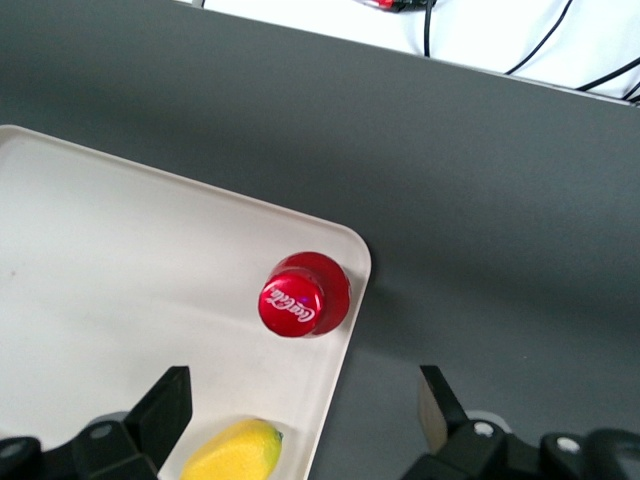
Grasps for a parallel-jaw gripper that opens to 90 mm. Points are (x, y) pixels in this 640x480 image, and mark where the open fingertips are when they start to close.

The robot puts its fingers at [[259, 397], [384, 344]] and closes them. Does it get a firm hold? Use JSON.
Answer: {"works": false, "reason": "misses"}

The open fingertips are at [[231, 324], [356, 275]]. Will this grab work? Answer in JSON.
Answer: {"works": true}

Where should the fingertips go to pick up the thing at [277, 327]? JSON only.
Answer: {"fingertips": [[278, 252], [344, 333]]}

